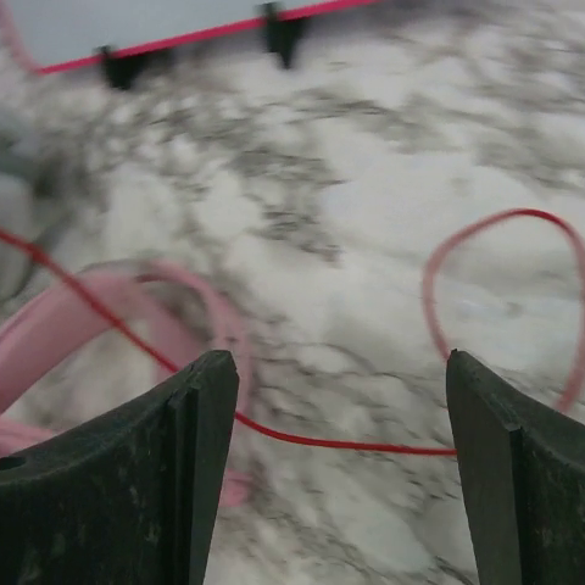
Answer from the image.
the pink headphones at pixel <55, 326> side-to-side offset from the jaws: left 0.18 meters
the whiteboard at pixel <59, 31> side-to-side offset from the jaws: left 0.24 meters
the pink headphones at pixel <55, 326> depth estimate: 0.33 meters
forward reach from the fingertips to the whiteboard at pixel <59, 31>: 0.36 meters
